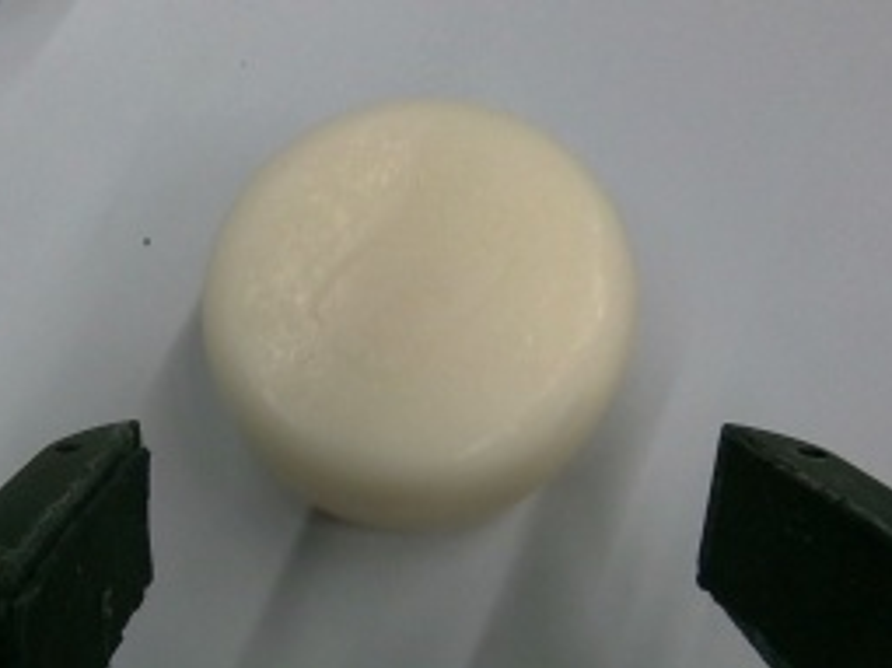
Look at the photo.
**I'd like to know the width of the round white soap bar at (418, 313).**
0.063 metres

